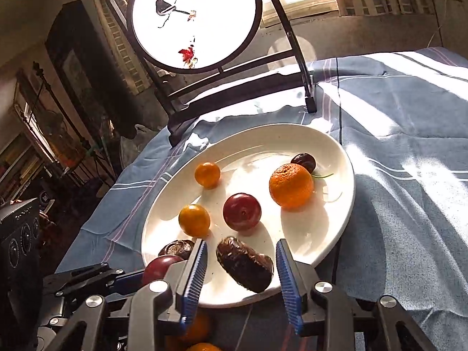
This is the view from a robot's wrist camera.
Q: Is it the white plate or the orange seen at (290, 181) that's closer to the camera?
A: The orange.
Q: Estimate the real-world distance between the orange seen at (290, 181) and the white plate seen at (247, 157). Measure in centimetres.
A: 12.5 centimeters.
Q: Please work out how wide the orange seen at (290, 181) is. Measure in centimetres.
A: 4.3 centimeters.
